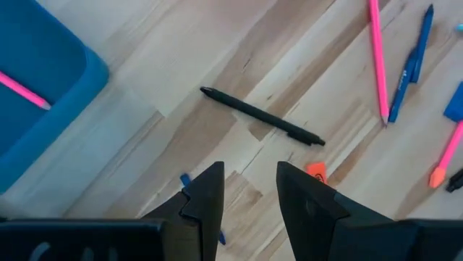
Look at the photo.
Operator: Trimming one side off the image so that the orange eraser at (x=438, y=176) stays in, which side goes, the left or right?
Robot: left
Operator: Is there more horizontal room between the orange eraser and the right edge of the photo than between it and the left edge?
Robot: no
